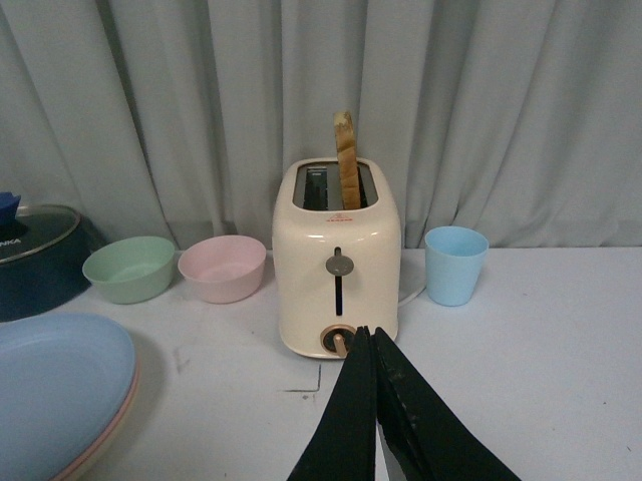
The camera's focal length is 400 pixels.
1. Along the viewing direction, how far away is pixel <119, 143>, in inches?
20.7 inches
2. Depth of the blue plate from the viewer, in inches?
16.0 inches
